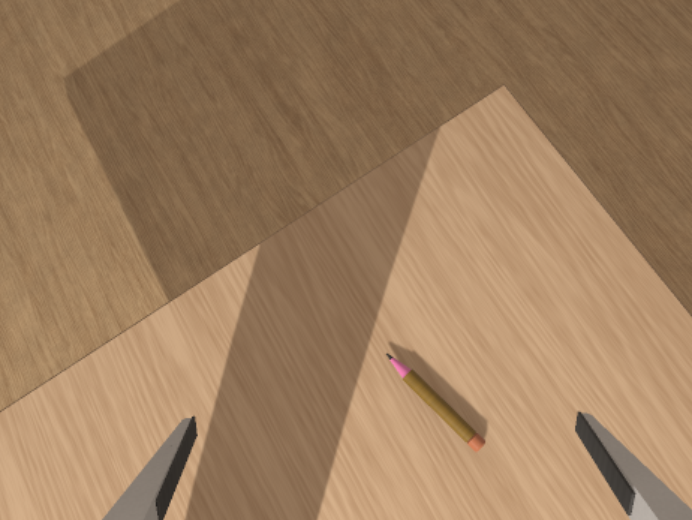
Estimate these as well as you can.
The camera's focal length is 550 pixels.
How far away from the viewer does the pen at (439,405) sit (feet)?
~1.2 feet
How far apart, point to point, are the pen at (439,405) and pixel (370,57) (feet)?
~4.0 feet
I want to know how far pixel (253,156) is from the camera. In feet, please.
~4.6 feet
